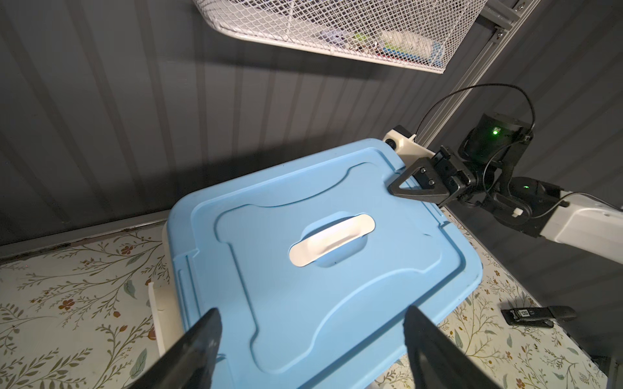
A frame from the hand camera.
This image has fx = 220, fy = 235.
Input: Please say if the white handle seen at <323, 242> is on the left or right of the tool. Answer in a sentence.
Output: The white handle seen at <323, 242> is positioned to the gripper's right.
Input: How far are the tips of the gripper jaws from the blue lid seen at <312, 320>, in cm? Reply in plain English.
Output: Straight-line range from the fingertips to the blue lid seen at <312, 320>: 13.4 centimeters.
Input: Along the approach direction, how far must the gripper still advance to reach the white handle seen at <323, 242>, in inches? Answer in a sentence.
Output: The remaining forward travel before the fingers are even with the white handle seen at <323, 242> is 5.6 inches.
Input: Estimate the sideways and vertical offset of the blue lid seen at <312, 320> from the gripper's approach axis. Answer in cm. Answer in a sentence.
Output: To line the gripper up with the blue lid seen at <312, 320> in its own frame, it should move 0.3 centimeters right and 11.0 centimeters down.
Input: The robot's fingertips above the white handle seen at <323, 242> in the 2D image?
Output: No.
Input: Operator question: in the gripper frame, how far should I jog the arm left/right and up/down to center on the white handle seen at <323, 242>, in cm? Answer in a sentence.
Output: Aligning the claw with the white handle seen at <323, 242> in the gripper's frame takes 1.6 centimeters right and 7.2 centimeters down.
